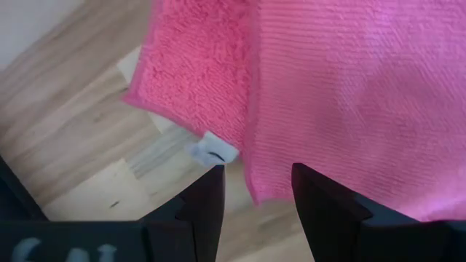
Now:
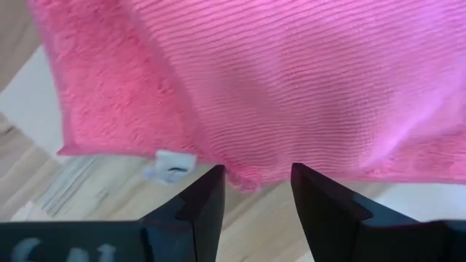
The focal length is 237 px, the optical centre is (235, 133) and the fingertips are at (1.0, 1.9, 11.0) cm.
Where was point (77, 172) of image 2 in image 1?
[172, 143]
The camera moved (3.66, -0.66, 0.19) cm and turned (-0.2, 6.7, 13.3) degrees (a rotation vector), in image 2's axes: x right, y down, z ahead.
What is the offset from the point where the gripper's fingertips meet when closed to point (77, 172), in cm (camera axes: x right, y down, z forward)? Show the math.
Match in image 1: (172, 143)
Lens distortion: small
Corrected for the turn = (172, 143) rotated by (0.2, -6.7, -13.3) degrees = (146, 161)
Disparity in x = 146 - 77 = 69 px
Pixels from centre = 146 - 235 = -89 px
Depth = (focal length · move right - pixels from centre · move ahead) / disparity = (237 · 3.66 - (-89) · 0.19) / 69 = (867.42 - (-16.91)) / 69 = 884.33 / 69 = 12.8 cm
Right of the camera = (x - centre x) · depth / focal length = (77 - 235) · 12.8 / 237 = -8.5 cm
Down from the camera = (y - centre y) · depth / focal length = (172 - 133) · 12.8 / 237 = 2.1 cm
From the fingertips = (right, down, depth) - fingertips = (-8.5, 2.1, 12.8) - (1.0, 1.9, 11.0) = (-9.5, 0.2, 1.8) cm
Would the fingertips close on that exact spot? no
